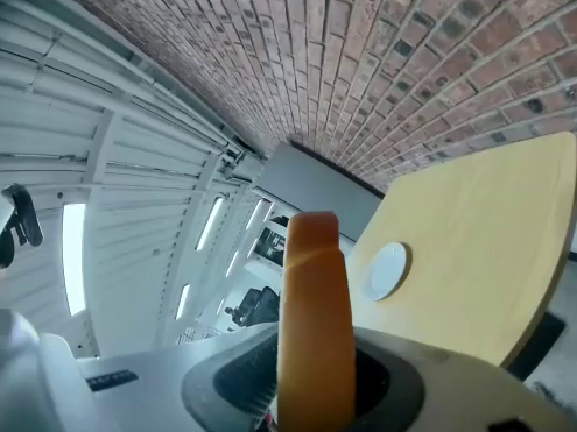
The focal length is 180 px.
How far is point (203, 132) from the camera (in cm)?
186.5
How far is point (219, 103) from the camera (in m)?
1.38
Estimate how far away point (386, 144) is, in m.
0.80
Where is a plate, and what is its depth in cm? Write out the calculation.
Location: (385, 271)
Edges: (371, 300), (400, 243)
Apparent size = √((400 - 371)² + (300 - 243)²) = 64 px
Physical size ≈ 15.0 cm
Distance from the camera = focal length · physical size / apparent size = 180 · 15.0 / 64 = 42.2 cm
